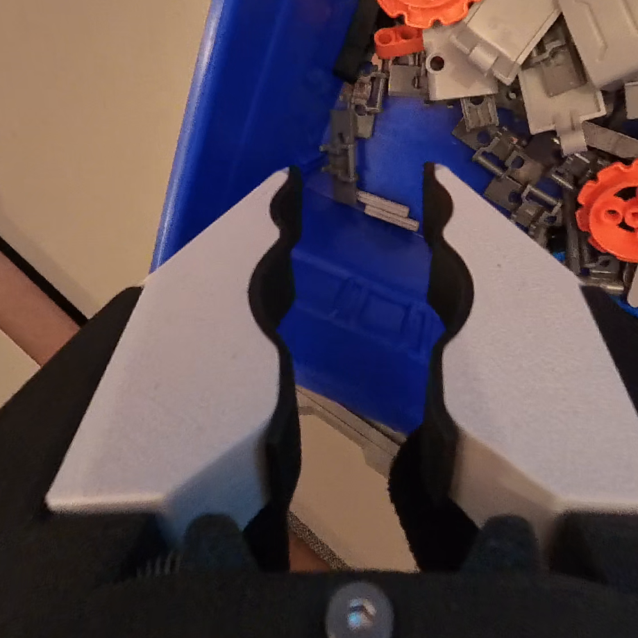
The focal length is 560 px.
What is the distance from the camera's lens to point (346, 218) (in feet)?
0.73

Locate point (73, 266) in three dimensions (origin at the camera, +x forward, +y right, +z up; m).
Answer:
(0.289, -0.121, 0.030)

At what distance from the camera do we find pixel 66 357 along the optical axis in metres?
0.09

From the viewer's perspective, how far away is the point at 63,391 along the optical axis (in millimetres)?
81

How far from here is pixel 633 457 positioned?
67mm

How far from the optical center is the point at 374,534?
32.1 cm

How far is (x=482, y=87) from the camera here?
17.3cm

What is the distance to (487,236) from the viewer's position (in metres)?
0.10

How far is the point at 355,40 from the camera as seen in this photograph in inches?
7.24

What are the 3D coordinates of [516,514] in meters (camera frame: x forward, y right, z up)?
(0.069, 0.024, -0.022)

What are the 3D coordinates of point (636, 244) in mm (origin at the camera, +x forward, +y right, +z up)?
(188, 114, 28)

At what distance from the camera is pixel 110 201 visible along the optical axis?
26.5cm
